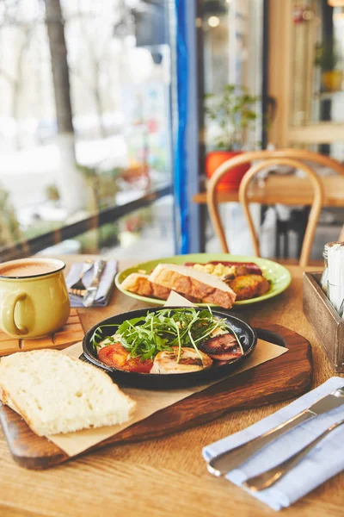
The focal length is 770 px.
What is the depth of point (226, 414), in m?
0.81
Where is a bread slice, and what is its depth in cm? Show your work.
Pixel: (193, 283)
Edges: (153, 270), (235, 298)
Span in pixels = √((235 - 153)² + (298 - 270)²) = 87 px
Real span ≈ 11.8 cm
Distance = focal length · real span / span in pixels = 770 · 11.8 / 87 = 104.4 cm
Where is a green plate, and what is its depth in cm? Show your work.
Pixel: (263, 264)
Edges: (117, 274), (289, 274)
Span in pixels = 289 - 117 = 172 px
Real span ≈ 26.8 cm
Distance = focal length · real span / span in pixels = 770 · 26.8 / 172 = 120.0 cm
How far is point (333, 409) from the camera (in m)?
0.79
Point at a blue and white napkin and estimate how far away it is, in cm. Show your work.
Pixel: (88, 280)
Edges: (68, 288), (113, 278)
Span in pixels = √((113 - 68)² + (288 - 278)²) = 46 px
Real span ≈ 7.3 cm
Distance = focal length · real span / span in pixels = 770 · 7.3 / 46 = 122.2 cm
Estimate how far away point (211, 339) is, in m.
0.89
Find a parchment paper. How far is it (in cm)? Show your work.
Pixel: (152, 396)
Edges: (52, 441), (281, 346)
Span in pixels = √((281 - 52)² + (441 - 346)²) = 248 px
Real span ≈ 25.9 cm
Distance = focal length · real span / span in pixels = 770 · 25.9 / 248 = 80.4 cm
